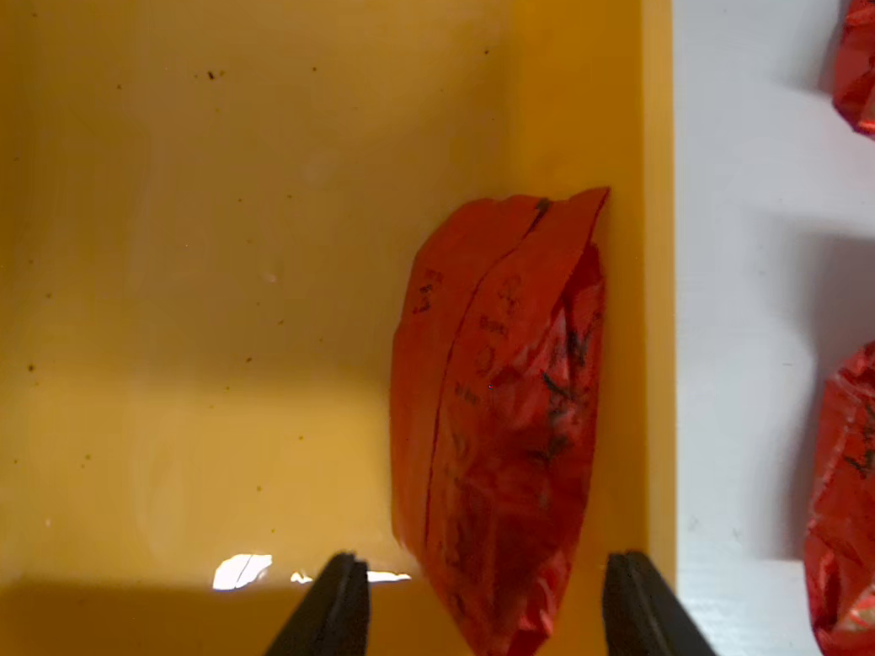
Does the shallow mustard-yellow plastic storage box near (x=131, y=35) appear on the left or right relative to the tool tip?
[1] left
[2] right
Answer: 1
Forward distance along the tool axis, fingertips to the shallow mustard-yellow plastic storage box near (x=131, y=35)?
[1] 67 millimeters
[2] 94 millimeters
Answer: 2
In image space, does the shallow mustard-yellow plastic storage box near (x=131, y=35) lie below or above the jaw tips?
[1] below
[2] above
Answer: 2
